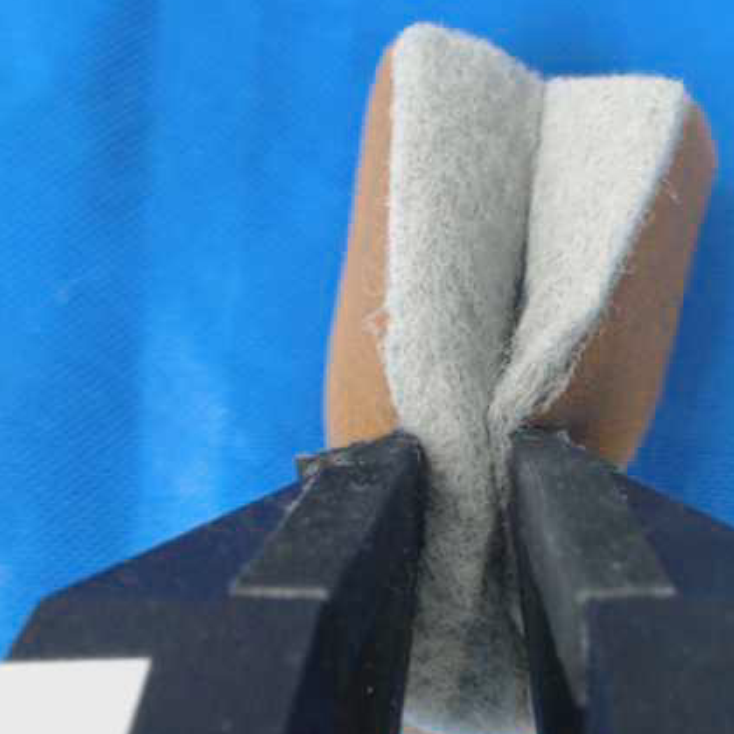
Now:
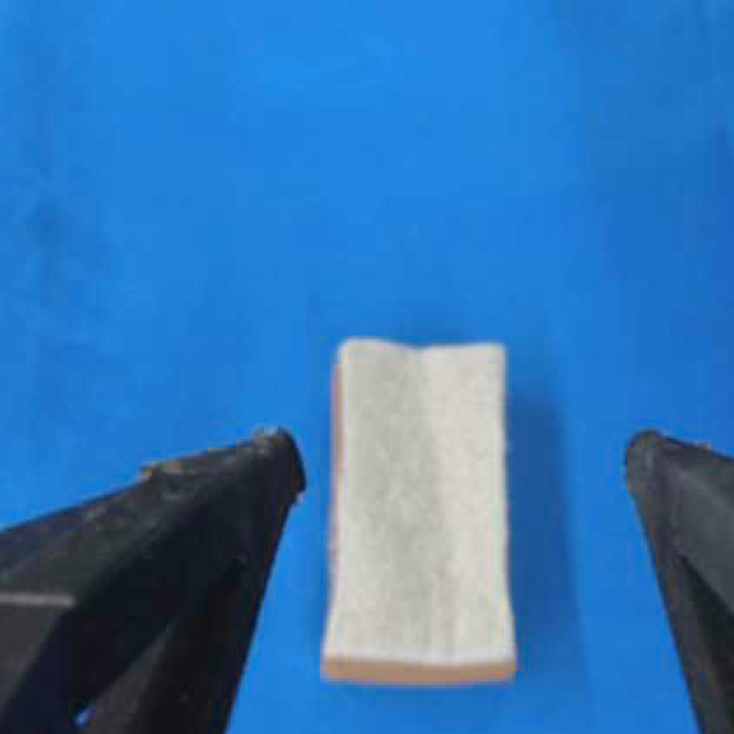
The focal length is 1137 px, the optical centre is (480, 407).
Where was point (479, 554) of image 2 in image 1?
out of view
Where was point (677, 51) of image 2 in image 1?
out of view
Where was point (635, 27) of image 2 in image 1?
out of view
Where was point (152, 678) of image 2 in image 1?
on the gripper
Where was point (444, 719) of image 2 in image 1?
out of view
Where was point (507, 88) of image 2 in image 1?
out of view
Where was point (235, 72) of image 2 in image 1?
out of view
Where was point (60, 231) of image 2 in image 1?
out of view
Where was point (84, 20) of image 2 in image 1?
out of view
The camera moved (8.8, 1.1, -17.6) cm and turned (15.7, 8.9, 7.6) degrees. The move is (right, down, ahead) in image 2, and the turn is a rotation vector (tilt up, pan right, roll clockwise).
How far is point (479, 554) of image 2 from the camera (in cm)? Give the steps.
In image 1: out of view, so can't triangulate
Depth by eye ≈ 35.0 cm
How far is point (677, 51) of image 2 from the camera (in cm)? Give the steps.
In image 1: out of view, so can't triangulate
Depth by eye ≈ 47.8 cm
